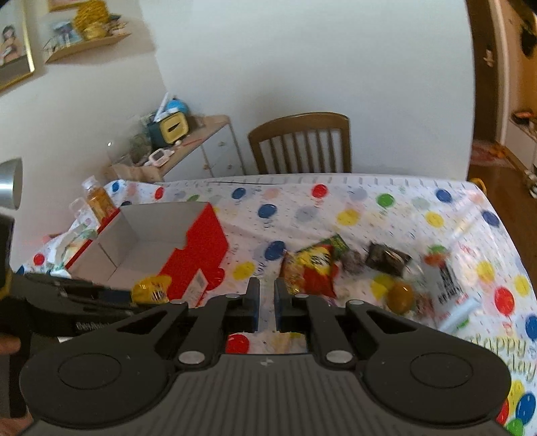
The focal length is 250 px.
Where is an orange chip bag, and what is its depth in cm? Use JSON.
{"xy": [306, 270], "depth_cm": 32.8}
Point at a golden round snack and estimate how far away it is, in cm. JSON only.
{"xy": [399, 298], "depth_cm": 29.1}
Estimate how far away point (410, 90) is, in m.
0.872
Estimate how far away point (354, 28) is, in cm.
78.0
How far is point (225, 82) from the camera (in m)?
1.138
